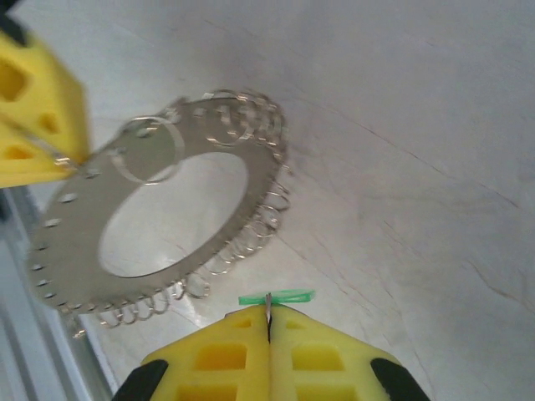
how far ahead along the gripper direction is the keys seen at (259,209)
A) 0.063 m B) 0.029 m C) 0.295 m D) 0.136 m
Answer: D) 0.136 m
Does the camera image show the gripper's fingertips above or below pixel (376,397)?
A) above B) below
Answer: A) above
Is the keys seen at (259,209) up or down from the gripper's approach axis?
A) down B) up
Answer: A) down
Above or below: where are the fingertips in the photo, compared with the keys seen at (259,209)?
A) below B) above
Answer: A) below
